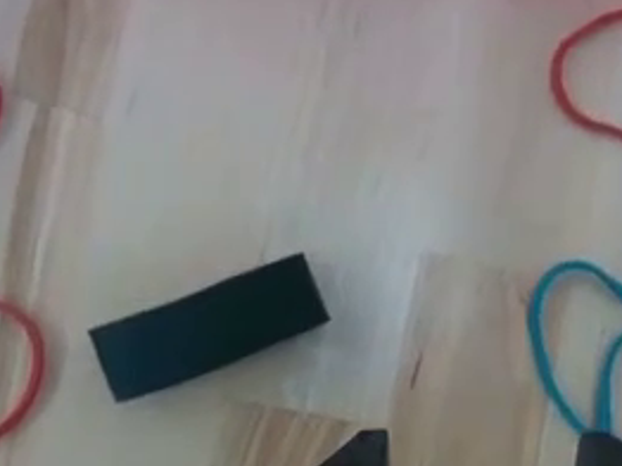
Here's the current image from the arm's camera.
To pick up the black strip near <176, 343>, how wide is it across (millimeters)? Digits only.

18

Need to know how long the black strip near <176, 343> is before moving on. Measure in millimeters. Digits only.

54

